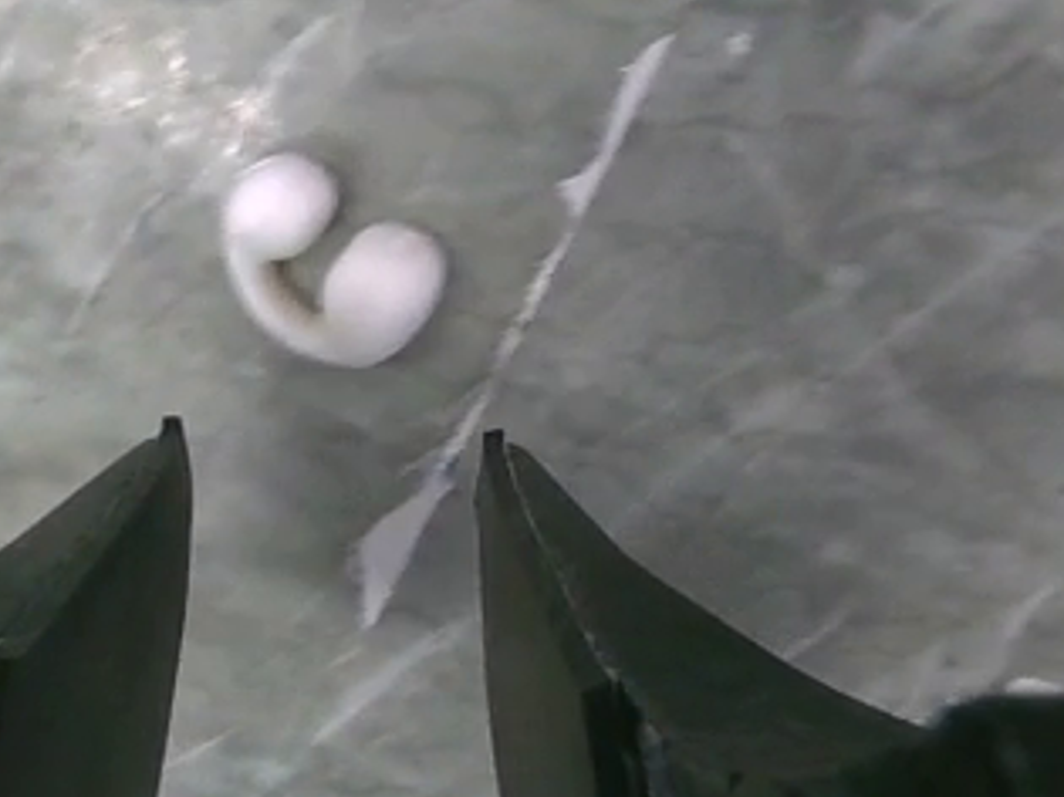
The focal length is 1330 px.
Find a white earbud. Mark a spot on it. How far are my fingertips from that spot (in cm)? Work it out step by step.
Where the fingertips would meet: at (327, 471), depth ≈ 14.9 cm
White earbud: at (386, 278), depth ≈ 16.6 cm
Forward = object depth - fingertip depth = 16.6 - 14.9 = 1.7 cm
Right of the fingertips ≈ 0.7 cm
Down from the fingertips ≈ -2.2 cm
Distance = sqrt(forward^2 + right^2 + down^2) = sqrt(1.7^2 + 0.7^2 + (-2.2)^2) = 2.9 cm
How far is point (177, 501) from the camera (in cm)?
14.6
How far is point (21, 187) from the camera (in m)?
0.168
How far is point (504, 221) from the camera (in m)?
0.162
